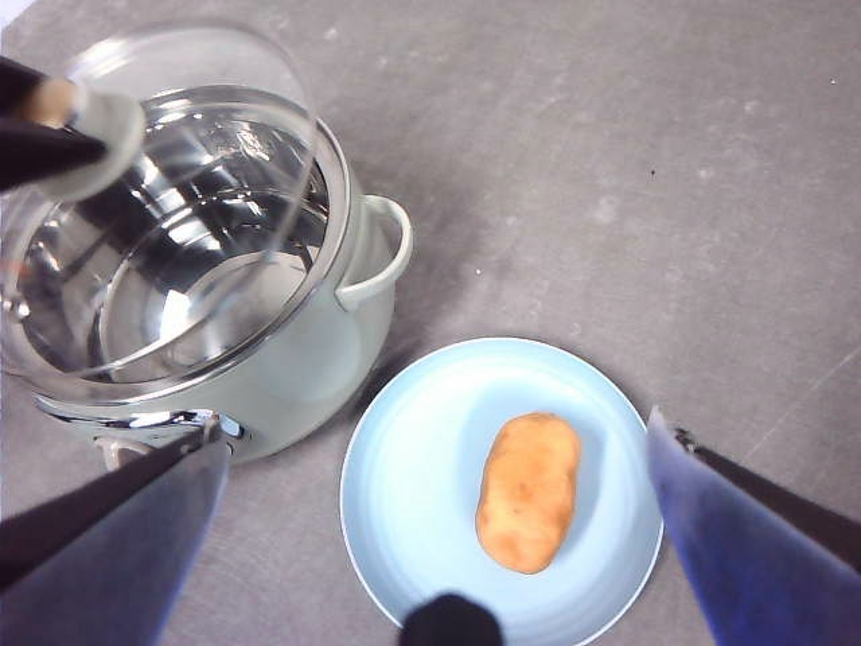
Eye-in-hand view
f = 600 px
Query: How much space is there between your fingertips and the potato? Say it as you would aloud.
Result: Nine inches
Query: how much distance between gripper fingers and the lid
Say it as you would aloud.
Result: Sixteen inches
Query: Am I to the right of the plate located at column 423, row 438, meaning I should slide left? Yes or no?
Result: Yes
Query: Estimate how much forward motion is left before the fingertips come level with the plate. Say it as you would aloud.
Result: Ten inches
